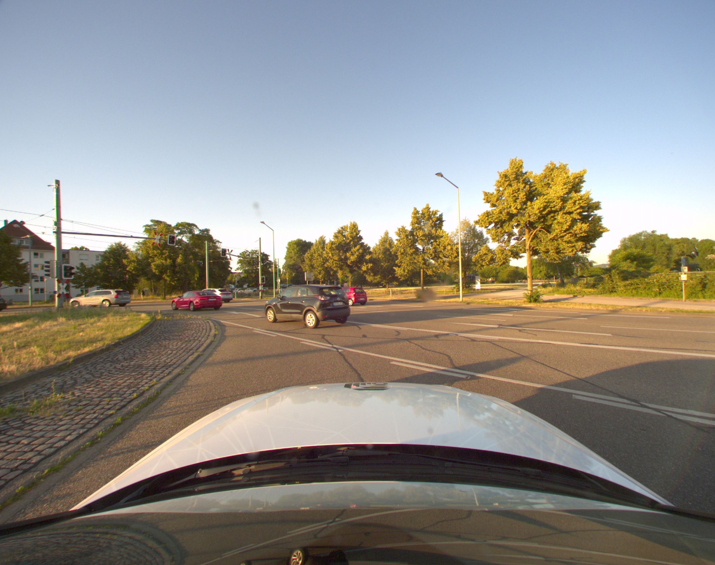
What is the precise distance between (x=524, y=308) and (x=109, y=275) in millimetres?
58569

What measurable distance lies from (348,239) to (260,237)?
44.6 feet

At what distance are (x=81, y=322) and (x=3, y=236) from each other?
4334cm

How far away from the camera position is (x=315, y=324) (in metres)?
9.44

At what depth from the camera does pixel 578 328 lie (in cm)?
894

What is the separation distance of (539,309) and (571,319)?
5118 millimetres

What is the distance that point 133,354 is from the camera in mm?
5800

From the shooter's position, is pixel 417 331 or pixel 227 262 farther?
pixel 227 262

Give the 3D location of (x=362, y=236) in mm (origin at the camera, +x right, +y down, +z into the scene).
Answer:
(32, -5589, 34449)

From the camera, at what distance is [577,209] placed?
15.6 metres

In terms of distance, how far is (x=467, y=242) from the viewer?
30.7m

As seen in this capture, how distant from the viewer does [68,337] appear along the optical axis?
24.7 ft

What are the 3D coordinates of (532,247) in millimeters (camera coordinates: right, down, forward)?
(12268, -2410, 19281)

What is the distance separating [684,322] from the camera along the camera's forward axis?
400 inches

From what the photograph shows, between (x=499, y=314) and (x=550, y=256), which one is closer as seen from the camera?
(x=499, y=314)

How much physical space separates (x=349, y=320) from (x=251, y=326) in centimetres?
378

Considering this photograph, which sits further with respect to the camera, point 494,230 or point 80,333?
point 494,230

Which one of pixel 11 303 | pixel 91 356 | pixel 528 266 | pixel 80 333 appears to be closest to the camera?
pixel 91 356

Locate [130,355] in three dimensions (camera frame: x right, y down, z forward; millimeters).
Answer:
(-4962, 1576, 5718)

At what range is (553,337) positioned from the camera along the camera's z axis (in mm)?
7436

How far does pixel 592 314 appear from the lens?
42.0 ft

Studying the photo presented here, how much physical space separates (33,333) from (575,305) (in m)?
25.3

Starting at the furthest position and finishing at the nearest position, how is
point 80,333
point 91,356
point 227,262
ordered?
point 227,262 > point 80,333 > point 91,356
